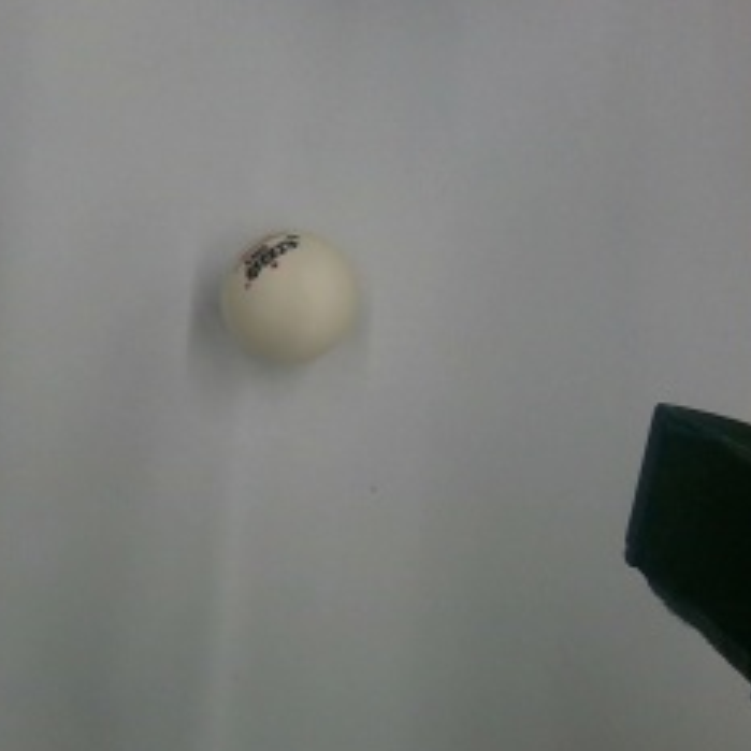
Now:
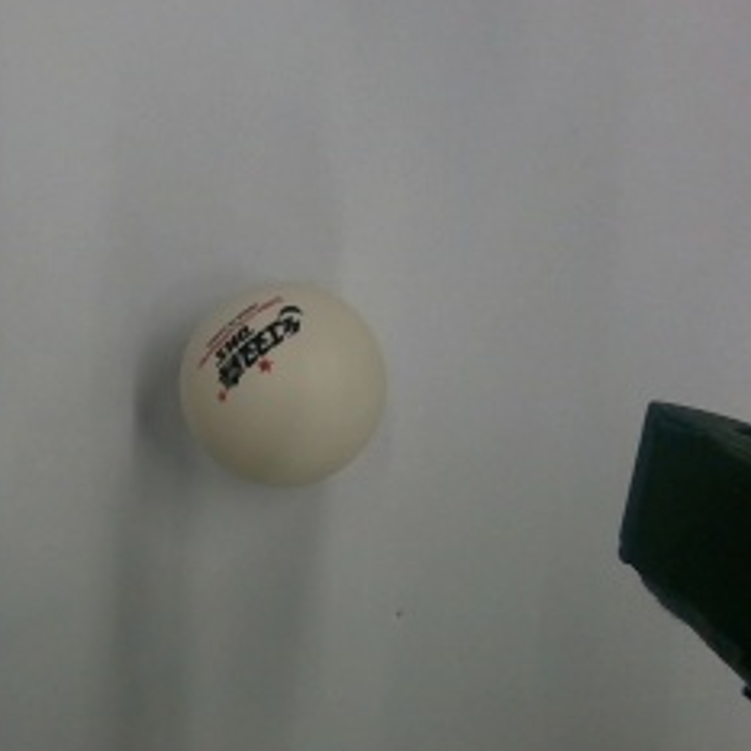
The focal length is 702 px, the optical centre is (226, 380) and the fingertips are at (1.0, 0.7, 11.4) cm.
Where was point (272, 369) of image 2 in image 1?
[279, 267]
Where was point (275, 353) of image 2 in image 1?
[281, 258]
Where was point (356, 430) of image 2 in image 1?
[335, 318]
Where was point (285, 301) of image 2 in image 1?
[290, 232]
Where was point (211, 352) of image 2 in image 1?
[242, 262]
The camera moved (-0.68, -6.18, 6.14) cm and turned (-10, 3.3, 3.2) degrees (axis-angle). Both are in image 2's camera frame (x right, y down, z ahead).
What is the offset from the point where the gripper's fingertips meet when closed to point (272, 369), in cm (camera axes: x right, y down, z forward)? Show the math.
In image 1: (279, 267)
Lens distortion: small
With the camera's turn undone = (279, 267) rotated by (10, -3.3, -3.2) degrees = (230, 135)
Parallax in y = 135 - 369 = -234 px
Pixels from centre = 135 - 380 = -245 px
Depth = (focal length * move down - pixels from centre * move ahead) / parallax = (702 * (-6.18) - (-245) * 6.14) / (-234) = (-4338.36 - (-1504.3)) / (-234) = -2834.06 / (-234) = 12.1 cm
Right of the camera = (x - centre x) * depth / focal length = (272 - 226) * 12.1 / 702 = 0.8 cm
Down from the camera = (y - centre y) * depth / focal length = (369 - 380) * 12.1 / 702 = -0.2 cm
Offset = (right, down, depth) - fingertips = (0.8, -0.2, 12.1) - (1.0, 0.7, 11.4) = (-0.2, -0.9, 0.7) cm
Would the fingertips close on that exact spot? maybe
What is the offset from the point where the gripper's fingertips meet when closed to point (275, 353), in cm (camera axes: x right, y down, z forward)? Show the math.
In image 1: (281, 258)
Lens distortion: small
With the camera's turn undone = (281, 258) rotated by (10, -3.3, -3.2) degrees = (231, 125)
Parallax in y = 125 - 353 = -228 px
Pixels from centre = 125 - 380 = -255 px
Depth = (focal length * move down - pixels from centre * move ahead) / parallax = (702 * (-6.18) - (-255) * 6.14) / (-228) = (-4338.36 - (-1565.7)) / (-228) = -2772.66 / (-228) = 12.2 cm
Right of the camera = (x - centre x) * depth / focal length = (275 - 226) * 12.2 / 702 = 0.9 cm
Down from the camera = (y - centre y) * depth / focal length = (353 - 380) * 12.2 / 702 = -0.5 cm
Offset = (right, down, depth) - fingertips = (0.9, -0.5, 12.2) - (1.0, 0.7, 11.4) = (-0.1, -1.2, 0.8) cm
Would the fingertips close on that exact spot? maybe
